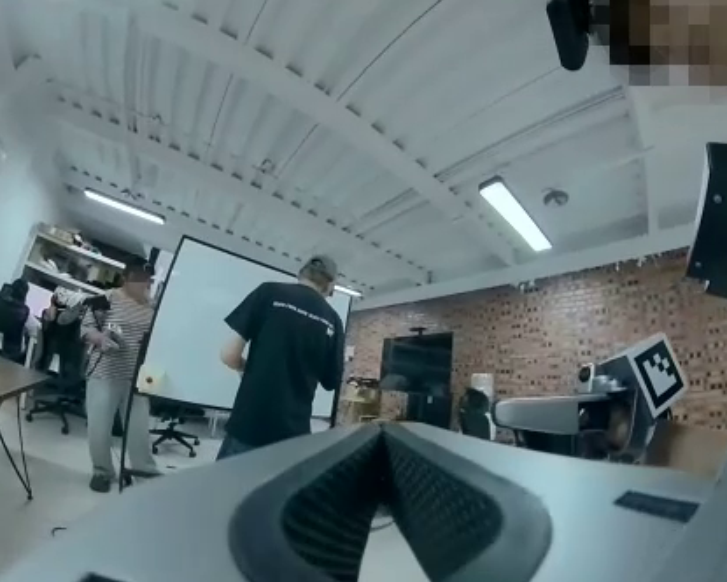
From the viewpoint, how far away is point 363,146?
2411 mm

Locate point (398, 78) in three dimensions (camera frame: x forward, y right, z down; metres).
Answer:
(1.878, 0.271, -1.837)

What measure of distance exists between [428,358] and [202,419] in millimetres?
4357

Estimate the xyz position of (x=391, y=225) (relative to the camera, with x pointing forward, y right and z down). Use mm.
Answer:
(4196, 450, -1073)

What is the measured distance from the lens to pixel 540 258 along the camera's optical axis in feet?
12.517

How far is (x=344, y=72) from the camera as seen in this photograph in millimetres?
1899

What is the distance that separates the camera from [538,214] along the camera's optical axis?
128.55 inches

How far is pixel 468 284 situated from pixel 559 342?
195.1 centimetres

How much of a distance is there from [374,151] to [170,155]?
2859 millimetres

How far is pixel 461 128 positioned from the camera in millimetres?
2266

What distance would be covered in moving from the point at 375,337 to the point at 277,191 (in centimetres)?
400.4

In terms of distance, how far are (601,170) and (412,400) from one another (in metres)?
4.298

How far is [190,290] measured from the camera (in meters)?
1.747

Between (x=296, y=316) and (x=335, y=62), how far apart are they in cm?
211.9

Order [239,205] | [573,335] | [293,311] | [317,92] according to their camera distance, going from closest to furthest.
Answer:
[293,311], [317,92], [573,335], [239,205]

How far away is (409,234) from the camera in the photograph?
437.4cm

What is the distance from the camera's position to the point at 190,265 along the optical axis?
5.766ft

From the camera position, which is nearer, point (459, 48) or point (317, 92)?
point (459, 48)

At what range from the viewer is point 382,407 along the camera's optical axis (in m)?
5.492

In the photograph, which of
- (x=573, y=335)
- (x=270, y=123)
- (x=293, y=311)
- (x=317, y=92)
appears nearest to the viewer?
(x=293, y=311)

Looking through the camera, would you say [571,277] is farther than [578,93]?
Yes

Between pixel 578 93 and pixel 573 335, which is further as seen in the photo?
pixel 573 335

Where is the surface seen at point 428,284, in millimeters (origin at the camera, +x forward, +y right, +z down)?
(5536, 1385, -130)
